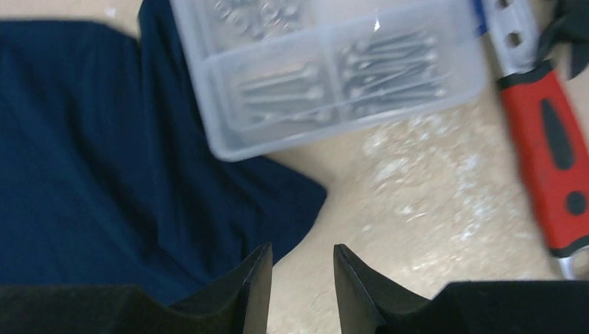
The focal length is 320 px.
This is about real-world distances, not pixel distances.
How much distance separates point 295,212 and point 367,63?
97 mm

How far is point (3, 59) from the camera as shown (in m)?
0.211

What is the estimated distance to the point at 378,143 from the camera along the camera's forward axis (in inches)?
7.63

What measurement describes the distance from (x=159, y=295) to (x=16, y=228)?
0.348 ft

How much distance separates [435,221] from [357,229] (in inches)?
1.86

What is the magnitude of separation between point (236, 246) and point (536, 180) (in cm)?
17.8

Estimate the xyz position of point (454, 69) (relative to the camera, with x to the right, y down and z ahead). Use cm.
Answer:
(9.4, -5.7, 18.6)

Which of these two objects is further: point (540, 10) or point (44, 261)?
point (44, 261)

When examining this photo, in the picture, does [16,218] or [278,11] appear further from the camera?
[16,218]

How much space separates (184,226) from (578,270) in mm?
238

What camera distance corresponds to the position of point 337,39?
19.0cm

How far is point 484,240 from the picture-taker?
190 mm

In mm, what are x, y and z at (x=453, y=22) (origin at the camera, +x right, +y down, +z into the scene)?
(92, -84, 184)

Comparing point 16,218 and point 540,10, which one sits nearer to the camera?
point 540,10

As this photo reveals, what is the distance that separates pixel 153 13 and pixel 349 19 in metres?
0.118

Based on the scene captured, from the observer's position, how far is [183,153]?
0.656ft

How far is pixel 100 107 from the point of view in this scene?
0.674 ft

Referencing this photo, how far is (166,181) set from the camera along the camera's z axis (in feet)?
0.668

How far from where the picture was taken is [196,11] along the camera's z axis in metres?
0.190

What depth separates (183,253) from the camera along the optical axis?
205 millimetres

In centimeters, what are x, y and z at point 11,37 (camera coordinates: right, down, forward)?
(-17.8, -8.1, 21.0)
